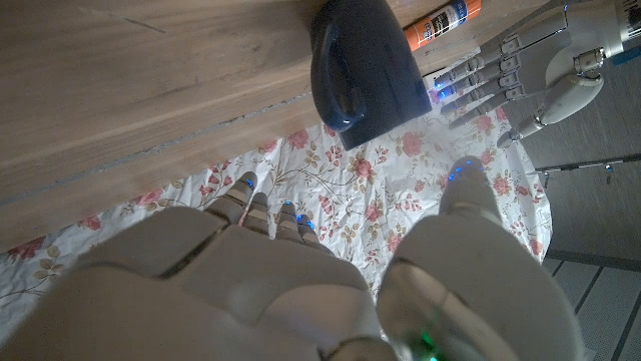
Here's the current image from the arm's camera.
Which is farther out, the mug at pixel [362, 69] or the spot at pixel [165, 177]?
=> The spot at pixel [165, 177]
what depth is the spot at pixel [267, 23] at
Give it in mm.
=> 167mm
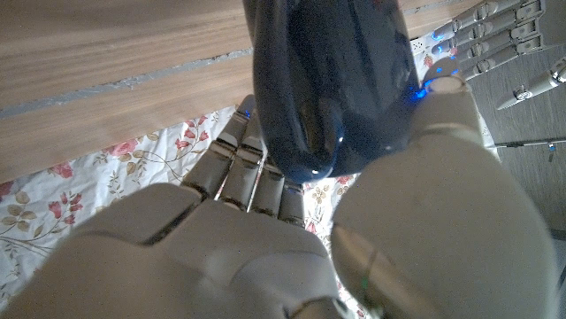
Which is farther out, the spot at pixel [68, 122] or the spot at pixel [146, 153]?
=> The spot at pixel [146, 153]
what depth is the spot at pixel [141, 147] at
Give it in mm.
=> 439mm
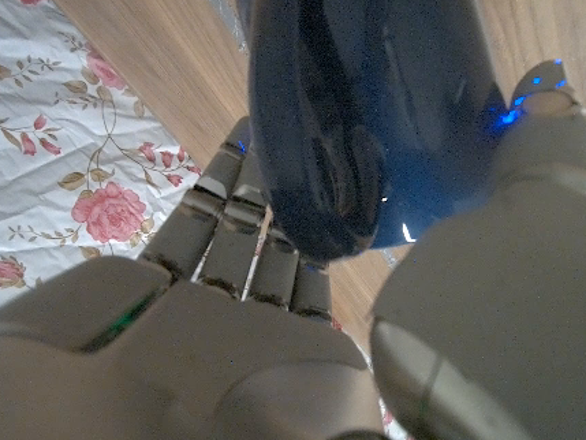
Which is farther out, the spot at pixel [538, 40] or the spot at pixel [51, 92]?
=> The spot at pixel [51, 92]
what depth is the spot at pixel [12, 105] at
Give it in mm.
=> 388mm
